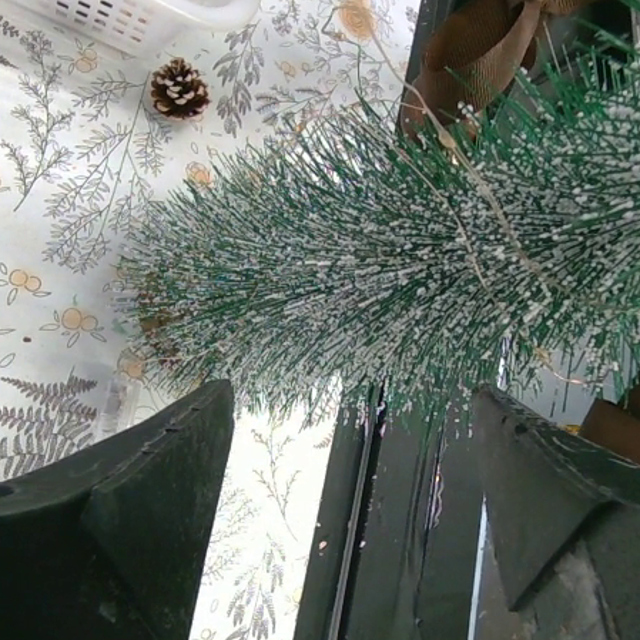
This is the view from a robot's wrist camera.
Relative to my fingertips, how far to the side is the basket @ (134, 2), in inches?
About 4.5 inches to the left, I think.
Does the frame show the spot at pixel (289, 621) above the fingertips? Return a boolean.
False.
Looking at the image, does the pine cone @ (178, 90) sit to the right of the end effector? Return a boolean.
false
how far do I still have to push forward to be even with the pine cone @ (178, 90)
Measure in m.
About 0.273 metres, forward only.
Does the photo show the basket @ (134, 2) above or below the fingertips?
The basket @ (134, 2) appears above the fingertips in the photo.
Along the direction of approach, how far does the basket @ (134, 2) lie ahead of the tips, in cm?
23.0 centimetres along the approach axis.
